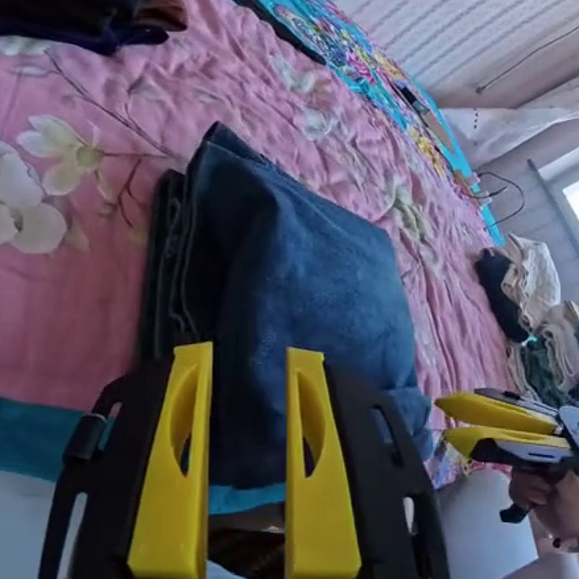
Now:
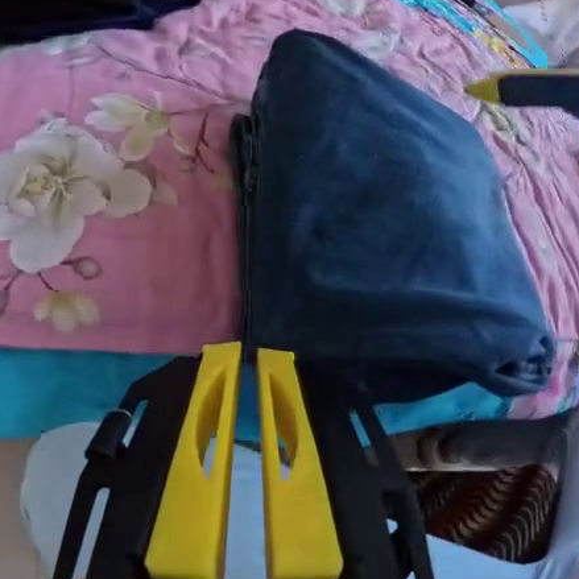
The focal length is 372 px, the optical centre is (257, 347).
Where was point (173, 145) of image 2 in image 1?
[97, 188]
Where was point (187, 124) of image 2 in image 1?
[117, 169]
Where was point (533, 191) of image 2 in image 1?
[426, 290]
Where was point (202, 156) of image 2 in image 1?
[123, 206]
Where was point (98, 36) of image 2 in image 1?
[56, 48]
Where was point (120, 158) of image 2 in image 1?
[41, 189]
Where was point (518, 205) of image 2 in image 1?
[411, 301]
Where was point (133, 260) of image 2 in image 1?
[31, 303]
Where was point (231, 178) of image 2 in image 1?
[147, 236]
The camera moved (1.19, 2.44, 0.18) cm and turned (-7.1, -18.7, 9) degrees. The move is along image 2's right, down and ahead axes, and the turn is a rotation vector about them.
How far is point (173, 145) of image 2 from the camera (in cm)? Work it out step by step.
Same point in image 1: (97, 188)
Lens distortion: too large to triangulate
Depth by eye: about 32.6 cm
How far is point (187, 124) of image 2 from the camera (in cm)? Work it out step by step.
Same point in image 1: (117, 169)
Lens distortion: too large to triangulate
Depth by eye: about 33.8 cm
